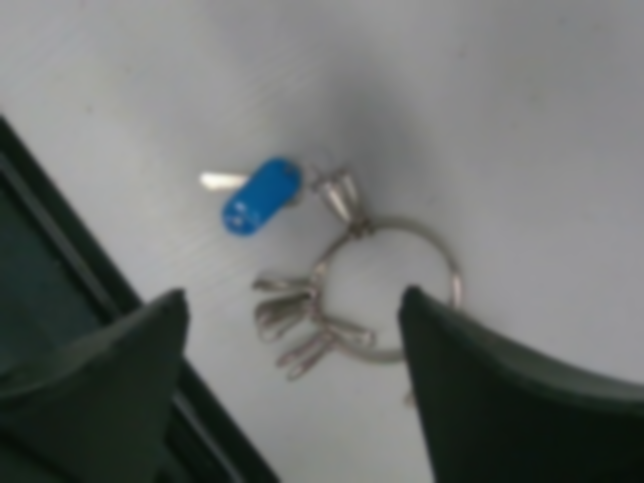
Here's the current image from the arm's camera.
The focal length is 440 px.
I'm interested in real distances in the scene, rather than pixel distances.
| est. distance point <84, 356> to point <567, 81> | 23.8 cm |
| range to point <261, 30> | 20.9 cm |
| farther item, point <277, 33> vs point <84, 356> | point <277, 33> |
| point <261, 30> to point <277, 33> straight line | 0.8 cm |
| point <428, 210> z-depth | 23.5 cm |
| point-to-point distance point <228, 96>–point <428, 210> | 11.9 cm |
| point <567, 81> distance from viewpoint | 21.9 cm |
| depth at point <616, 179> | 23.2 cm |
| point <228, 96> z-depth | 21.7 cm |
